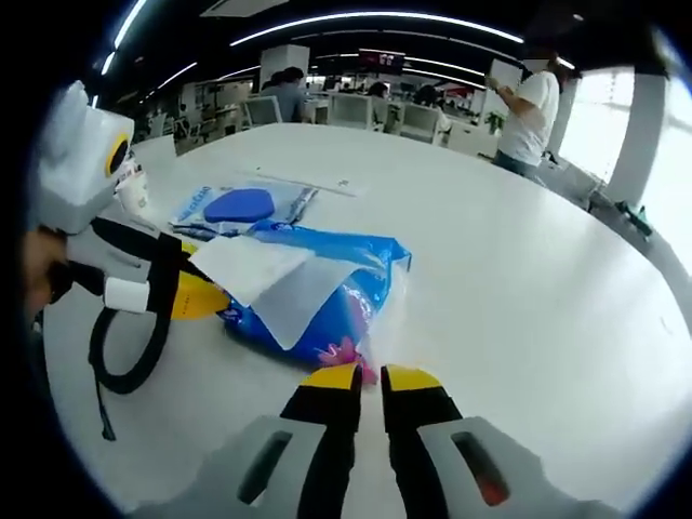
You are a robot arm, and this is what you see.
Could you estimate how much farther the spot at pixel <267, 105> is from the camera than the spot at pixel <467, 293>?
roughly 51.4 inches
Give me the depth of the spot at pixel <202, 417>.
roughly 4.1 inches
Compared with the spot at pixel <309, 154>, is the spot at pixel <443, 77> farther from the camera? True or false?
true
Which of the spot at pixel <178, 329> and the spot at pixel <415, 125> is at the front, depth-wise?
the spot at pixel <178, 329>
